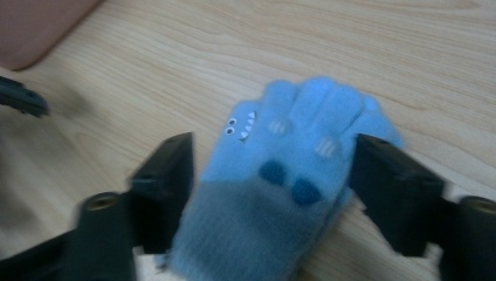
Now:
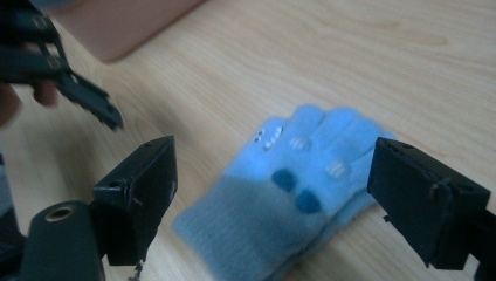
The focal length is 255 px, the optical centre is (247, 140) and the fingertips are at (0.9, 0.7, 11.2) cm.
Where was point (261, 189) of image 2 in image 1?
[250, 189]
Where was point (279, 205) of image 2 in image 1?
[274, 203]
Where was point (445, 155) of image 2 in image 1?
[424, 108]
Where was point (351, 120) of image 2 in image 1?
[328, 90]
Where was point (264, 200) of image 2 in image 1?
[257, 202]
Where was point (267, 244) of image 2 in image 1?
[273, 252]
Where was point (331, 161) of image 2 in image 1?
[319, 140]
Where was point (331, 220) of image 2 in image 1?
[334, 205]
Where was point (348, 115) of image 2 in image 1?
[322, 85]
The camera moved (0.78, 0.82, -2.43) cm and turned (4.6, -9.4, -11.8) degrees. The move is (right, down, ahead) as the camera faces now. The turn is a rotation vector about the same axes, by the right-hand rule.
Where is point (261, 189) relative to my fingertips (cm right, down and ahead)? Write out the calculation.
Same point in image 1: (250, 189)
Lens distortion: small
Without the rotation = (250, 189) rotated by (-4.6, 9.4, 11.8) degrees = (280, 215)
Parallax in y = 215 - 189 = 26 px
Pixels from centre = 215 - 140 = 75 px
Depth = (focal length · move down - pixels from centre · move ahead) / parallax = (255 · 0.82 - 75 · (-2.43)) / 26 = (209.1 - (-182.25)) / 26 = 391.35 / 26 = 15.1 cm
Right of the camera = (x - centre x) · depth / focal length = (261 - 247) · 15.1 / 255 = 0.8 cm
Down from the camera = (y - centre y) · depth / focal length = (189 - 140) · 15.1 / 255 = 2.9 cm
From the fingertips = (right, down, depth) - fingertips = (0.8, 2.9, 15.1) - (0.9, 0.7, 11.2) = (-0.1, 2.2, 3.9) cm
Between the fingers? no
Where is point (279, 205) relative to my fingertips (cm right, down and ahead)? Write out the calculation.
Same point in image 1: (274, 203)
Lens distortion: small
Without the rotation = (274, 203) rotated by (-4.6, 9.4, 11.8) degrees = (302, 236)
Parallax in y = 236 - 205 = 31 px
Pixels from centre = 236 - 140 = 96 px
Depth = (focal length · move down - pixels from centre · move ahead) / parallax = (255 · 0.82 - 96 · (-2.43)) / 31 = (209.1 - (-233.28)) / 31 = 442.38 / 31 = 14.3 cm
Right of the camera = (x - centre x) · depth / focal length = (279 - 247) · 14.3 / 255 = 1.8 cm
Down from the camera = (y - centre y) · depth / focal length = (205 - 140) · 14.3 / 255 = 3.6 cm
From the fingertips = (right, down, depth) - fingertips = (1.8, 3.6, 14.3) - (0.9, 0.7, 11.2) = (0.9, 2.9, 3.1) cm
Between the fingers? no
